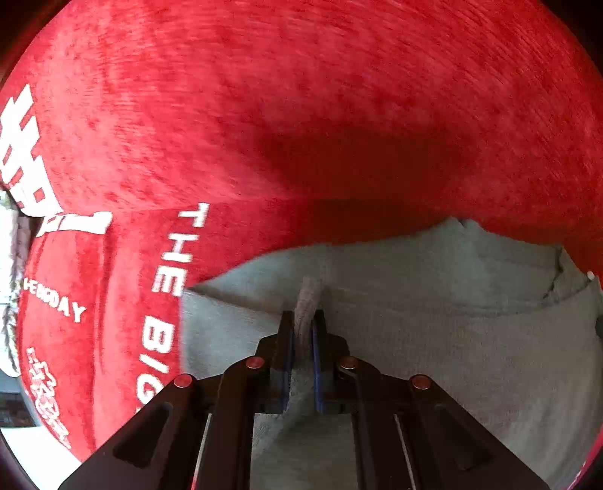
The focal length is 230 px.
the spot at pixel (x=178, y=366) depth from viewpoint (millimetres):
131
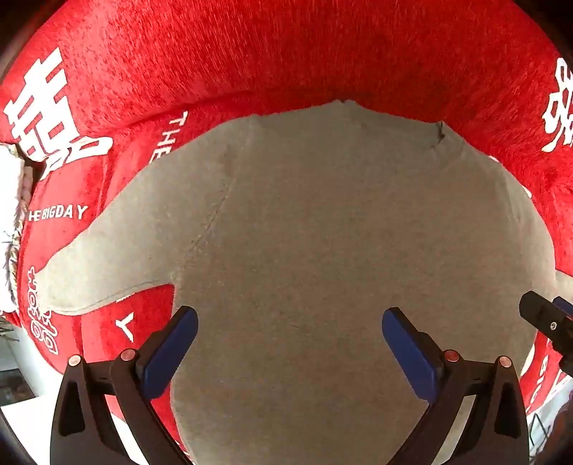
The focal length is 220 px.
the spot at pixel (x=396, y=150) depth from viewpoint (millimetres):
225
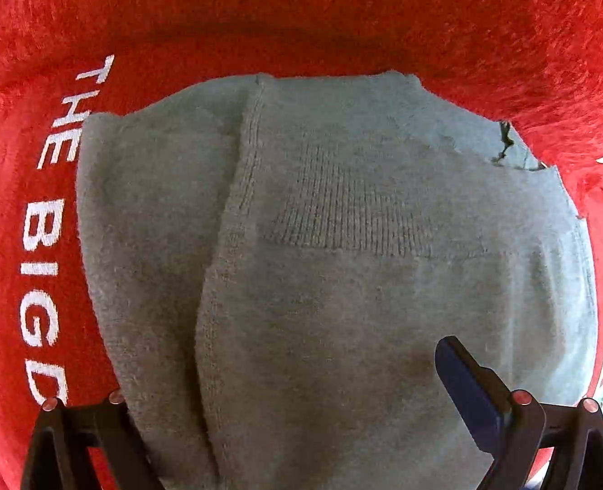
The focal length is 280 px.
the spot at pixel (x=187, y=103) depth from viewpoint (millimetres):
107
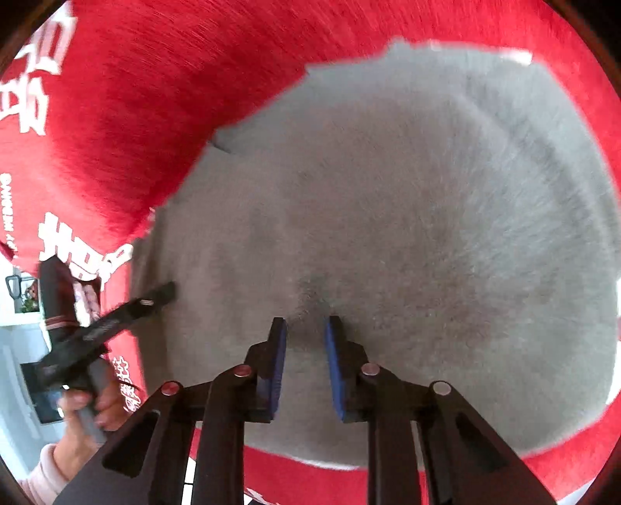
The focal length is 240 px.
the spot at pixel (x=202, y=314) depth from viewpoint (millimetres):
187
